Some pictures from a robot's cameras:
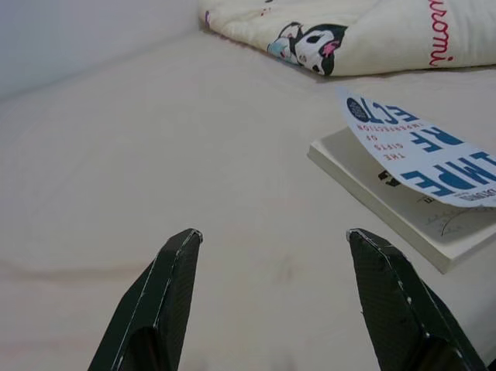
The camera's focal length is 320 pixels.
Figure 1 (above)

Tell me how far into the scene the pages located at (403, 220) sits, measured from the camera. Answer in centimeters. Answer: Approximately 29.8 centimeters.
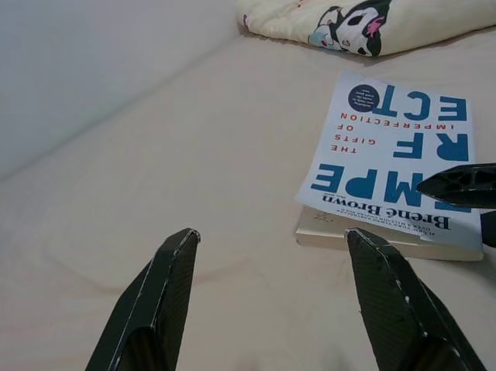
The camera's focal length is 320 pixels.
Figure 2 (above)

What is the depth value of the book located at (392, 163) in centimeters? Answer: About 29.2 centimeters.
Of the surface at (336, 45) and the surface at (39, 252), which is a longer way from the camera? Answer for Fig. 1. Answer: The surface at (336, 45) sits farther back.
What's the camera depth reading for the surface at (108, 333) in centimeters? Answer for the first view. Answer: Its depth is about 6.5 centimeters.
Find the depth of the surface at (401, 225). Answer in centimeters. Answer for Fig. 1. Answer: 29.6 centimeters from the camera.
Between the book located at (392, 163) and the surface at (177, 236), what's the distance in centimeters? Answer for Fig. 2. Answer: approx 24.9 centimeters
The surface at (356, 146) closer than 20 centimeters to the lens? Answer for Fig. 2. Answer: no
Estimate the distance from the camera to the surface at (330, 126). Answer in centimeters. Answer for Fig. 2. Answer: About 33.4 centimeters from the camera.
